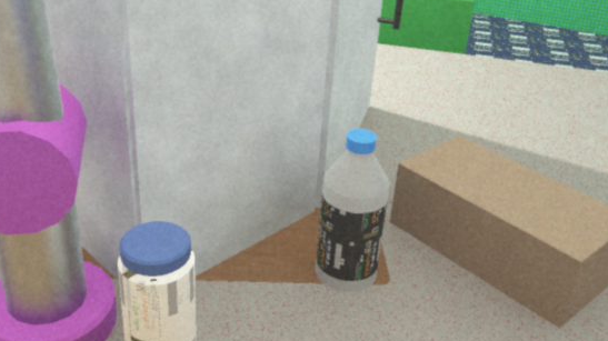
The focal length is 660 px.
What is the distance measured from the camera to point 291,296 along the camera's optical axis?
72.0 cm

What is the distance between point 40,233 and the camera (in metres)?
0.562

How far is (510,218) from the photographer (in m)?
0.718

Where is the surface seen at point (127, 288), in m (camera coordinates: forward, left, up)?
(0.536, 0.143, -0.095)

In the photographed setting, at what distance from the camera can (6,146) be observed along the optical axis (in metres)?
0.495

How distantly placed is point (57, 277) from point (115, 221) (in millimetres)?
98

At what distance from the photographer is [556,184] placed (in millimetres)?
783

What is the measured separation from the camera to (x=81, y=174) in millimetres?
699

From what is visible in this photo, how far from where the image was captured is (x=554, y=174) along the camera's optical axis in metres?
0.978

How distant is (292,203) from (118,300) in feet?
0.780

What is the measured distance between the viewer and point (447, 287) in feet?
2.463

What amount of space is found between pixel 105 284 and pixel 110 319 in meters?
0.037

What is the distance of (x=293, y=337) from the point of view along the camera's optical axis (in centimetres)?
67.0

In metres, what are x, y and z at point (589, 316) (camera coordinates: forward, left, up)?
(0.727, -0.302, -0.154)

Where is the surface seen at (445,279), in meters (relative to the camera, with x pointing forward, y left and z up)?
(0.762, -0.158, -0.122)

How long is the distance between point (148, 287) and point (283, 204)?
11.74 inches
